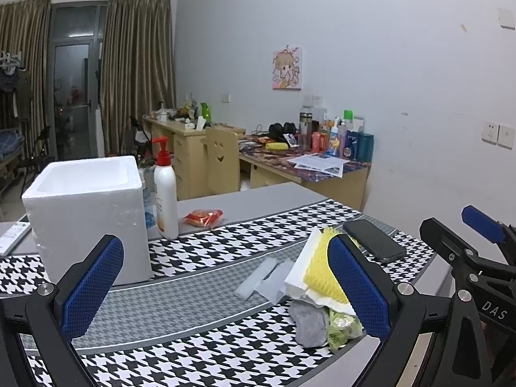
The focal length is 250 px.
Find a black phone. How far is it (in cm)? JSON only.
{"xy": [374, 240], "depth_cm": 43.4}
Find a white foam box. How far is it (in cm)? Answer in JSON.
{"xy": [88, 218], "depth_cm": 28.2}
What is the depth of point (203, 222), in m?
0.518
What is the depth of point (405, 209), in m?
1.003
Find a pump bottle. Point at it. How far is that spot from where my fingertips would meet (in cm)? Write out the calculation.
Where the fingertips would meet: pixel (224, 228), depth ≈ 13.1 cm
Pump bottle: pixel (165, 192), depth ≈ 44.4 cm
Forward = object depth − fingertip depth = 44.4 − 13.1 = 31.3 cm
Right of the fingertips ≈ -10.9 cm
Down from the fingertips ≈ 1.7 cm
Distance = √(forward² + right² + down²) = √(31.3² + (-10.9)² + 1.7²) = 33.2 cm
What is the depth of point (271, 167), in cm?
103.9
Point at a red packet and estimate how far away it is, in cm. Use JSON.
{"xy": [204, 216], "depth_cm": 52.6}
